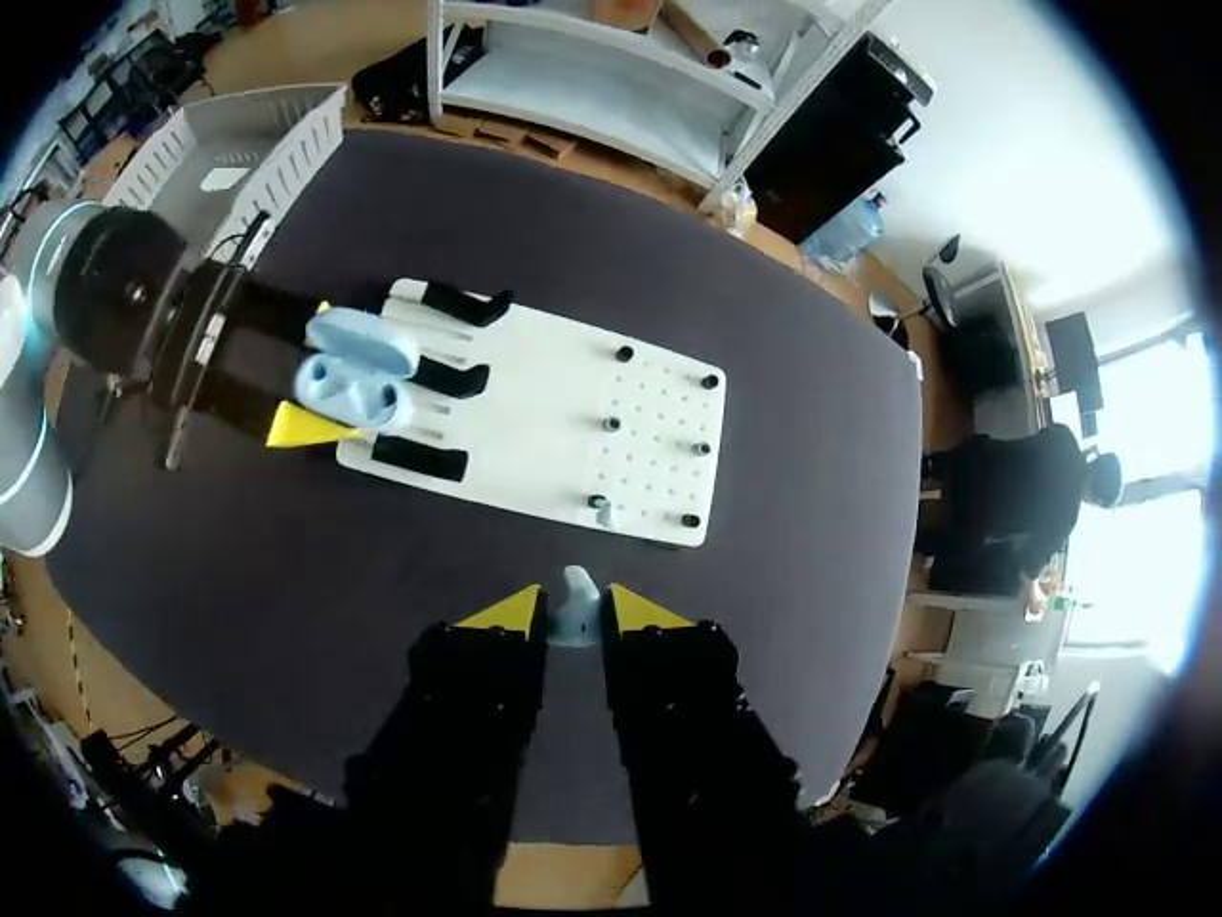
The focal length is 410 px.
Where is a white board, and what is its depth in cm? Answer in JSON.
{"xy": [537, 438], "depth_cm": 29.7}
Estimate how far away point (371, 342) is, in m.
0.13
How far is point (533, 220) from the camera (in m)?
0.33
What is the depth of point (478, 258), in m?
0.31
